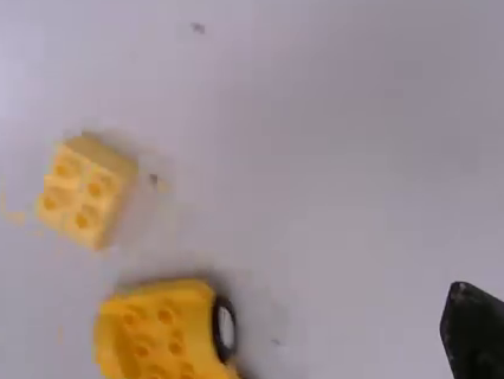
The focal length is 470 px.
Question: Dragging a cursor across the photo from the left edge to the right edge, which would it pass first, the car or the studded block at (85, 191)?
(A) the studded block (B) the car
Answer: (A) the studded block

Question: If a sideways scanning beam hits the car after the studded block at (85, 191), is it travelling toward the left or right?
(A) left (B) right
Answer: (B) right

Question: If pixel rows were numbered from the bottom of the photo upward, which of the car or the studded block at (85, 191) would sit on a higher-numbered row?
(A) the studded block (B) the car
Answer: (A) the studded block

